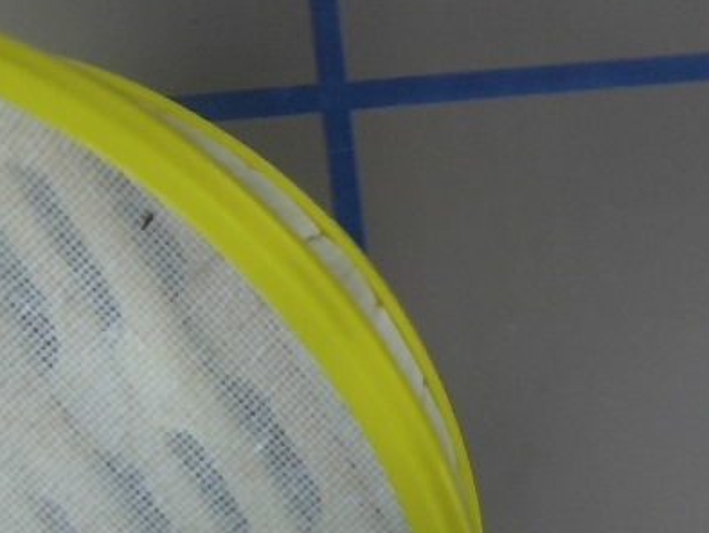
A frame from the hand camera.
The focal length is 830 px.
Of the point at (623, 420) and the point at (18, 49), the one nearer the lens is the point at (18, 49).
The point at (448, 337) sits 0.30 m from the camera.
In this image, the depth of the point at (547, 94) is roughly 0.30 m.
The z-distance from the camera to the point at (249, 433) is 0.17 m.
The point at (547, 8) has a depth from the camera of 0.30 m.
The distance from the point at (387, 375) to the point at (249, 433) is 0.05 m.
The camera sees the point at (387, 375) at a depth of 0.13 m.
